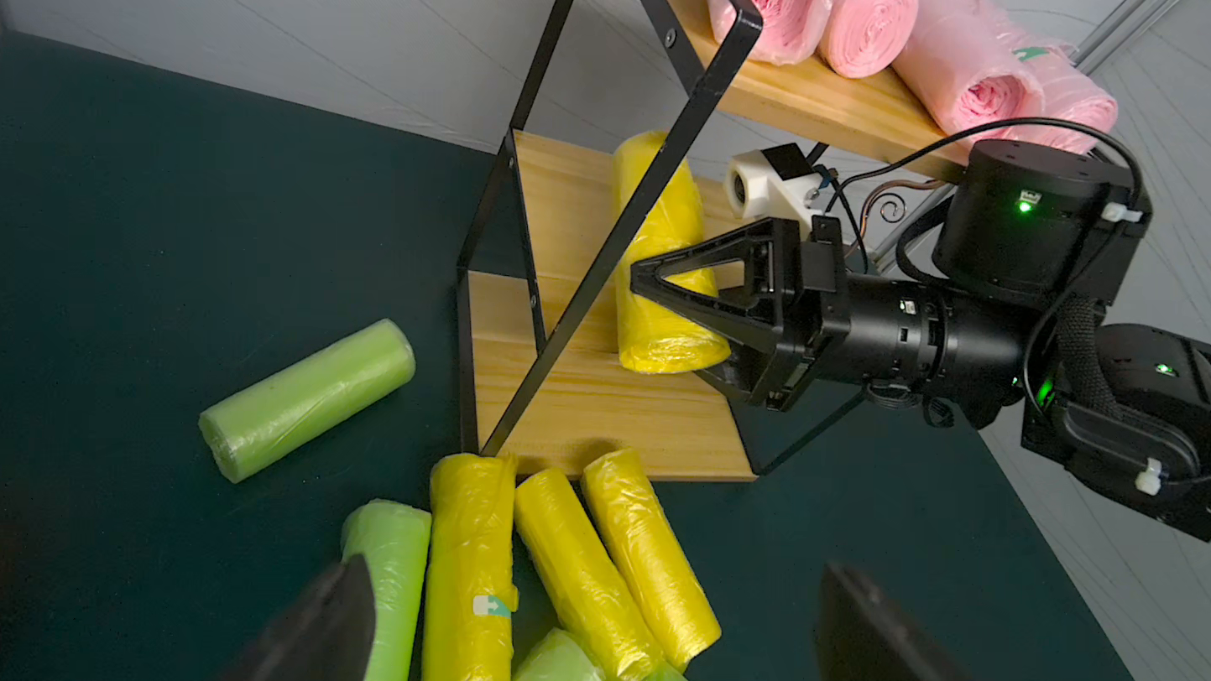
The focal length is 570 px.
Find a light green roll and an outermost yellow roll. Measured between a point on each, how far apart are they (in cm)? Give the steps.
Light green roll: at (279, 413), depth ≈ 37.1 cm
Outermost yellow roll: at (625, 504), depth ≈ 42.3 cm
Gap across the image ≈ 24.2 cm
Depth gap = 42.3 - 37.1 = 5.2 cm
Total distance = sqrt(gap across the image^2 + depth gap^2) = sqrt(24.2^2 + 5.2^2) = 24.8 cm
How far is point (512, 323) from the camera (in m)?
0.534
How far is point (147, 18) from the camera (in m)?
0.561
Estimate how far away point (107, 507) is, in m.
0.337
